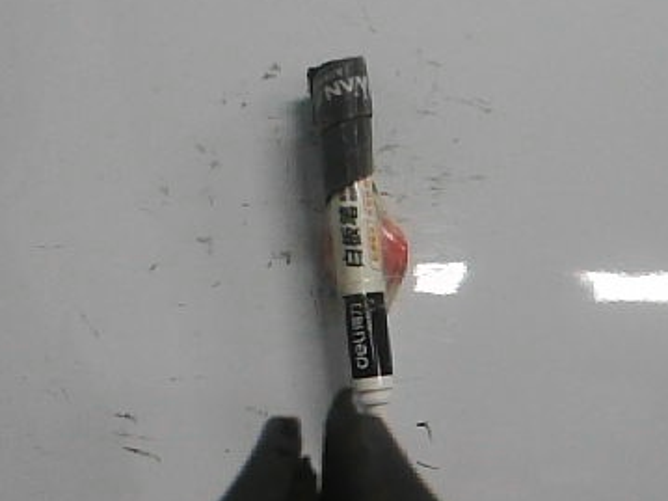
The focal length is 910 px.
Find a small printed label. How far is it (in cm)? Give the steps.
Position in the image: (367, 324)
Opposite edges: (363, 295), (372, 377)
Span in the image = sqrt((372 - 363)**2 + (377 - 295)**2) = 82 px
Actual span ~ 2.7 cm
Depth = focal length * actual span / span in the image = 910 * 2.7 / 82 = 30.0 cm
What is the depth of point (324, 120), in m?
0.307
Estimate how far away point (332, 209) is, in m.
0.308
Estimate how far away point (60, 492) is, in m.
0.322
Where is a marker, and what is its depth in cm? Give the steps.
Position in the image: (341, 105)
Opposite edges: (335, 60), (381, 407)
Span in the image = sqrt((381 - 335)**2 + (407 - 60)**2) = 350 px
Actual span ~ 11.7 cm
Depth = focal length * actual span / span in the image = 910 * 11.7 / 350 = 30.4 cm
